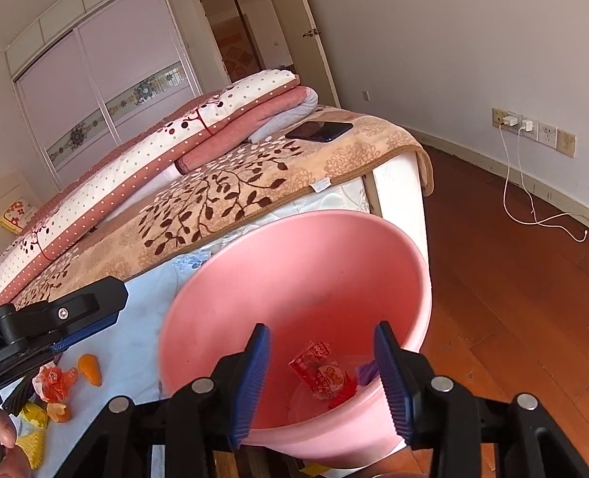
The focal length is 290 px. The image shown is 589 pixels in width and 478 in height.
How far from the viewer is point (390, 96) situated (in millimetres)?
1725

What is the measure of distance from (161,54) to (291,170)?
245.6cm

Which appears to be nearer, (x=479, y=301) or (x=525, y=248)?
(x=479, y=301)

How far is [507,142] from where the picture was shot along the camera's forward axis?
0.952 m

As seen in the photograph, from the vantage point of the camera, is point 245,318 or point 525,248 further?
point 525,248

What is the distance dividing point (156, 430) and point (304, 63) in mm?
3246

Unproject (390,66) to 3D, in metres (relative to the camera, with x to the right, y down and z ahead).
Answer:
(0.572, -1.094, 1.545)

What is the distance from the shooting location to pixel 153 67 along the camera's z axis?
2052 mm

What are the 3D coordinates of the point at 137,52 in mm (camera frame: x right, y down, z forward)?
(-1422, -1653, 1939)

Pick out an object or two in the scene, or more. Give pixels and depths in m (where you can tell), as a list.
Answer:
- red-and-white wrapper [322,372]
- wooden floor [541,314]: 0.545 m
- bucket [298,276]: 0.328 m

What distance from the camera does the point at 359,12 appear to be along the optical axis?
1.493 meters

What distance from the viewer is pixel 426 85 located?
1327mm

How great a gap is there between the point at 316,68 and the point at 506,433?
9.627ft

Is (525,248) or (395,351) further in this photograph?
(525,248)

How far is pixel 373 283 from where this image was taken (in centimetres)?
28.4

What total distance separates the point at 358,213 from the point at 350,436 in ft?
0.606

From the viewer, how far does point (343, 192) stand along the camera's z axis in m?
0.527

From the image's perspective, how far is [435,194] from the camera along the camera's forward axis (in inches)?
44.71
